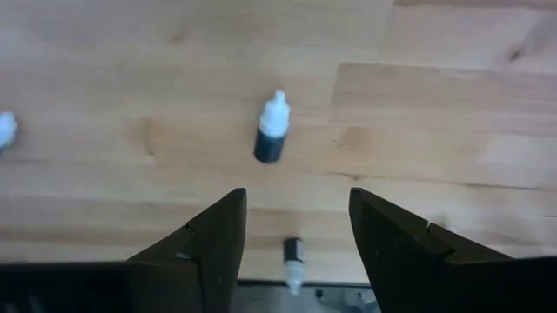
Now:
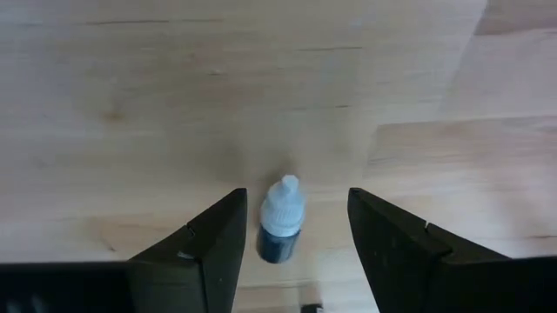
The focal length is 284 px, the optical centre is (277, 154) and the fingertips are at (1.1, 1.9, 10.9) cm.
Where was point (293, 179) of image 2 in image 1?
[282, 93]
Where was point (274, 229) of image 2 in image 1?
[267, 129]
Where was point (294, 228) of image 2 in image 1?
[281, 129]
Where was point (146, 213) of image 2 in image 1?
[181, 120]
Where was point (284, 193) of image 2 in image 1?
[275, 101]
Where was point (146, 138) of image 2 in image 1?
[193, 57]
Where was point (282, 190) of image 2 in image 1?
[273, 100]
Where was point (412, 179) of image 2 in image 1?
[364, 111]
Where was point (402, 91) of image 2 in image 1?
[352, 38]
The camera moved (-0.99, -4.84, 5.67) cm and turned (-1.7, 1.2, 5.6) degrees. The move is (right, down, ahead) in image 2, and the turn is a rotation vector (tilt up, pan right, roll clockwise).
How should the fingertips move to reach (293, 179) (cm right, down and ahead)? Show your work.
In image 1: (282, 93)
Lens distortion: small
Corrected for the turn = (282, 93) rotated by (1.7, -1.2, -5.6) degrees = (270, 84)
Shift in y = 84 - 179 = -95 px
Pixels from centre = 84 - 154 = -70 px
Depth = (focal length · move down - pixels from centre · move ahead) / shift = (284 · (-4.84) - (-70) · 5.67) / (-95) = (-1374.56 - (-396.9)) / (-95) = -977.66 / (-95) = 10.3 cm
Right of the camera = (x - centre x) · depth / focal length = (293 - 277) · 10.3 / 284 = 0.6 cm
Down from the camera = (y - centre y) · depth / focal length = (179 - 154) · 10.3 / 284 = 0.9 cm
From the fingertips = (right, down, depth) - fingertips = (0.6, 0.9, 10.3) - (1.1, 1.9, 10.9) = (-0.5, -1.0, -0.6) cm
Between the fingers? maybe
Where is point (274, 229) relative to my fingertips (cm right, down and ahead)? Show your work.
In image 1: (267, 129)
Lens distortion: small
Corrected for the turn = (267, 129) rotated by (1.7, -1.2, -5.6) degrees = (258, 122)
Shift in y = 122 - 229 = -107 px
Pixels from centre = 122 - 154 = -32 px
Depth = (focal length · move down - pixels from centre · move ahead) / shift = (284 · (-4.84) - (-32) · 5.67) / (-107) = (-1374.56 - (-181.44)) / (-107) = -1193.12 / (-107) = 11.2 cm
Right of the camera = (x - centre x) · depth / focal length = (274 - 277) · 11.2 / 284 = -0.1 cm
Down from the camera = (y - centre y) · depth / focal length = (229 - 154) · 11.2 / 284 = 3.0 cm
From the fingertips = (right, down, depth) - fingertips = (-0.1, 3.0, 11.2) - (1.1, 1.9, 10.9) = (-1.2, 1.1, 0.3) cm
Between the fingers? maybe
